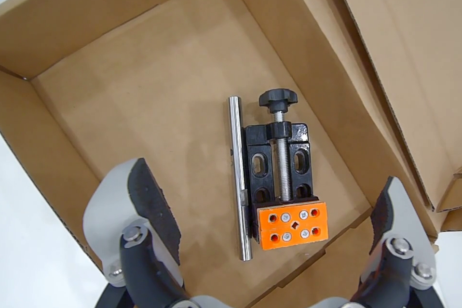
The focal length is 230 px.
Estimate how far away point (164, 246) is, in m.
0.089
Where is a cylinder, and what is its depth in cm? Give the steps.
Pixel: (240, 188)
Edges: (233, 96), (247, 260)
Span in pixels = sqrt((247 - 233)^2 + (260 - 96)^2) = 165 px
Physical span ≈ 15.0 cm
Depth = focal length * physical span / span in pixels = 230 * 15.0 / 165 = 20.9 cm
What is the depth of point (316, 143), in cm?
23.8
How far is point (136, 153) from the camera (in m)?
0.203
